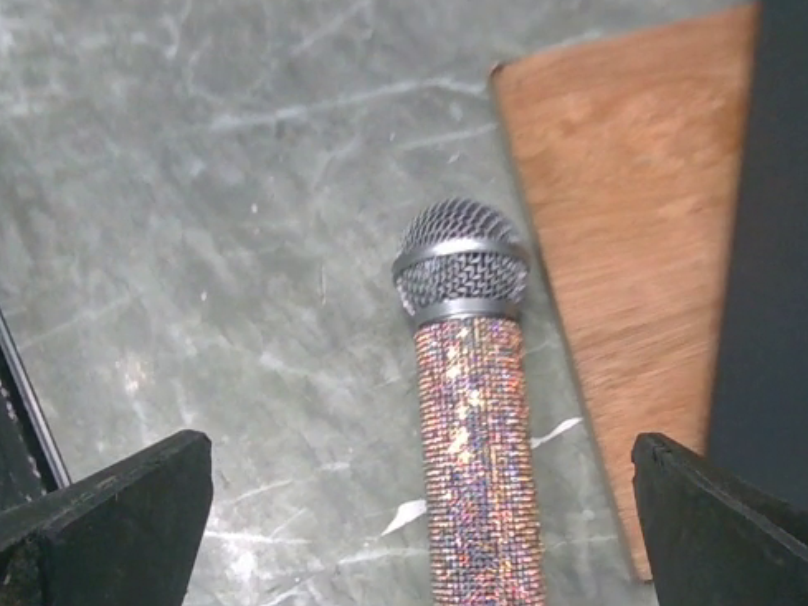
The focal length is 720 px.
- L/R offset to the glitter microphone at (486,512) (inches; positive means left): -0.8
- axial distance tip to the glitter microphone at (486,512) (inches): 1.3
